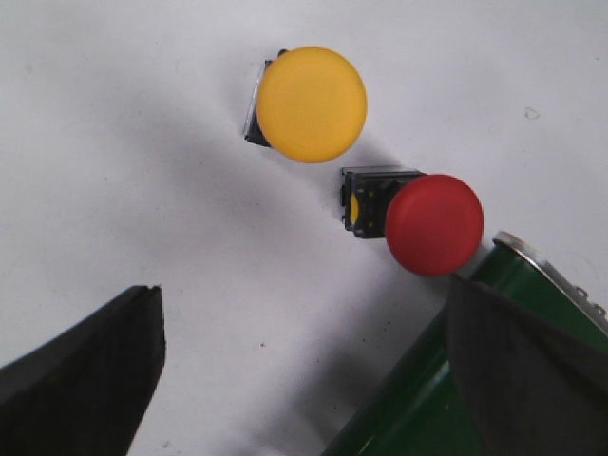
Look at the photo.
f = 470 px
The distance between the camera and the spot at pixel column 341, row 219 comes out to 9.7 inches.
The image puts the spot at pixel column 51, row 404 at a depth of 2.6 inches.
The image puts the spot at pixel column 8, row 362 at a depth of 8.8 inches.
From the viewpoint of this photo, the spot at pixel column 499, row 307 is 4.0 inches away.
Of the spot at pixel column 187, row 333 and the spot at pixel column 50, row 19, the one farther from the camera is the spot at pixel column 187, row 333.
